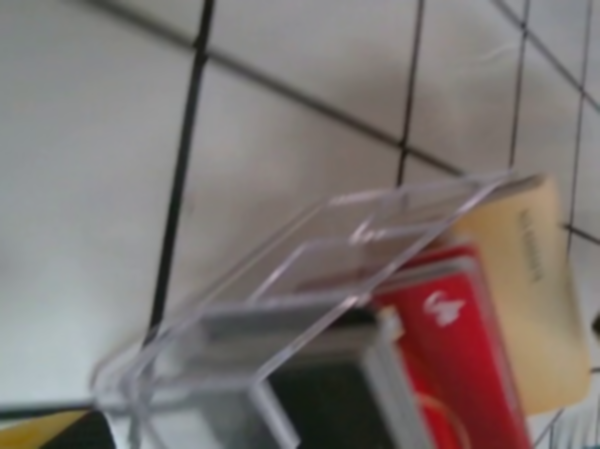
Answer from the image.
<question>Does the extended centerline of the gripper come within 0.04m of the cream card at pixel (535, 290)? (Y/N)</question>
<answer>N</answer>
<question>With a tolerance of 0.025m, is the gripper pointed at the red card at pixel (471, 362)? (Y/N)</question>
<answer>N</answer>
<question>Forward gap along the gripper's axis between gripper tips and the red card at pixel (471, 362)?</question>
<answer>0.059m</answer>
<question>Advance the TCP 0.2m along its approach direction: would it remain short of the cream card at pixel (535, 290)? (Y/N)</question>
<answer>N</answer>
